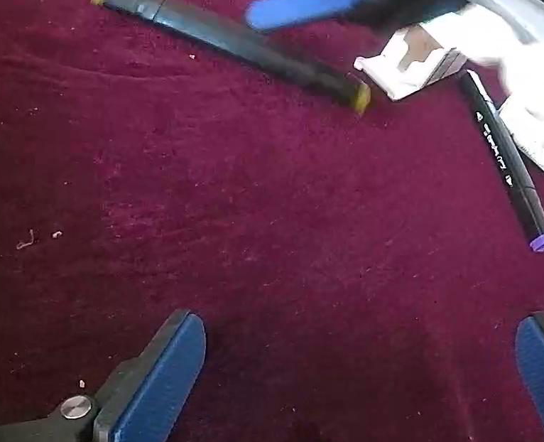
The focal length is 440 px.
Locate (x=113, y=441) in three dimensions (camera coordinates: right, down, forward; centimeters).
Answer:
(-3.1, 4.0, 6.9)

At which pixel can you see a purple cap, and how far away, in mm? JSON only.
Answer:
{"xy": [507, 161], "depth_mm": 232}

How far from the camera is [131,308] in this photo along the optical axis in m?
0.123

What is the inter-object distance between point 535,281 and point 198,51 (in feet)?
0.677

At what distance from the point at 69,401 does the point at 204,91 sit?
0.457 feet

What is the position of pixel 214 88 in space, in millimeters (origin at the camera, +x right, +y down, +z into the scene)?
(-27, -57, 185)

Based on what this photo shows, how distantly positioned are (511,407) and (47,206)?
188 millimetres

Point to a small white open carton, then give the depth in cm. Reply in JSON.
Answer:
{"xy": [419, 65], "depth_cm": 24.0}

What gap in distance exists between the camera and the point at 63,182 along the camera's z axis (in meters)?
0.135

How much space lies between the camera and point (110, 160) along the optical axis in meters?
0.147

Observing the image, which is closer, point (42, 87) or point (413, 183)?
point (42, 87)

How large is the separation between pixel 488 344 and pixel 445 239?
0.052 meters

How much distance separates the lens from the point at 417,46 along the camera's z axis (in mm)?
236

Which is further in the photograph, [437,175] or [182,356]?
[437,175]

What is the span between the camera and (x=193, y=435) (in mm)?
109

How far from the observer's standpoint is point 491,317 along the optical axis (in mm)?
170

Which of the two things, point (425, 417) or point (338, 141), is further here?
point (338, 141)

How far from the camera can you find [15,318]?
0.107 meters

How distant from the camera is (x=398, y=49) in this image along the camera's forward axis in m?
0.243
